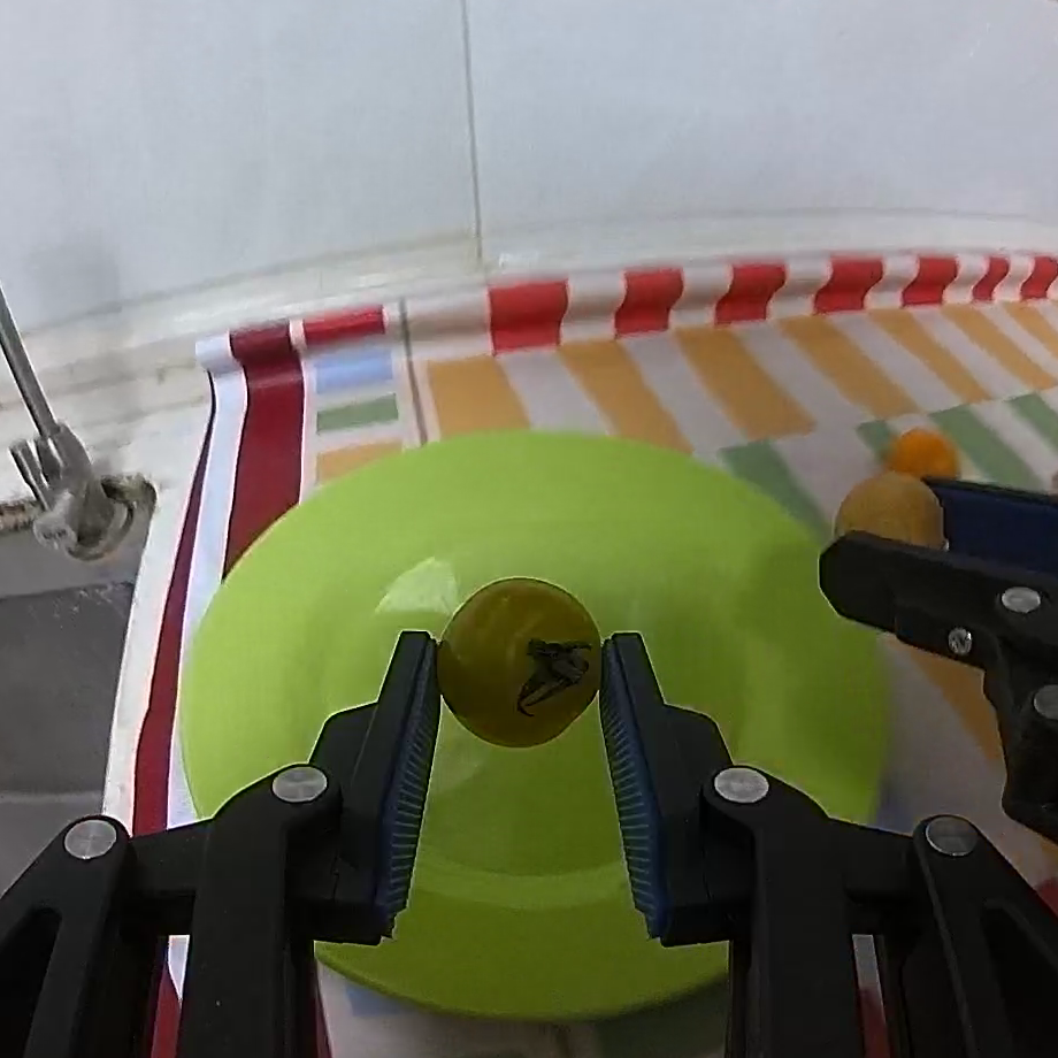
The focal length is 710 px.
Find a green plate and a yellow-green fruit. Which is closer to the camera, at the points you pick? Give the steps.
Green plate: at (320, 611), depth: about 23.4 cm
Yellow-green fruit: at (521, 662), depth: about 11.1 cm
Comparison: 11.1 < 23.4
Closer to the camera: yellow-green fruit
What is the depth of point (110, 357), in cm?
34.0
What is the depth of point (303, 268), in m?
0.354
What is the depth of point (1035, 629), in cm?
8.3
